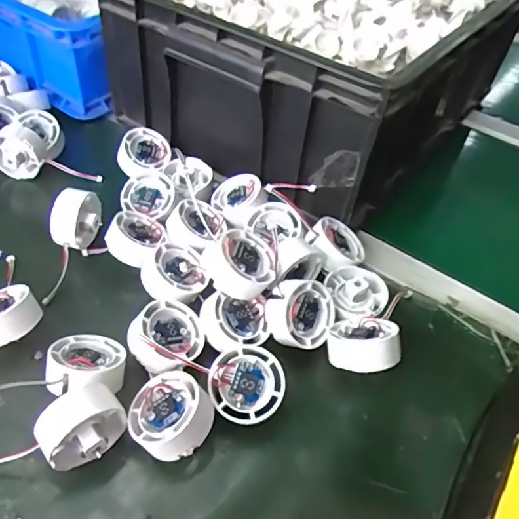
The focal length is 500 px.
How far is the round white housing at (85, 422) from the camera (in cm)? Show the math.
Edges: (41, 451), (120, 403)
Physical span ≈ 6.1 cm
Span in pixels = sqrt((120 - 41)^2 + (451 - 403)^2) = 92 px
Depth = focal length * physical span / span in pixels = 500 * 6.1 / 92 = 33.2 cm
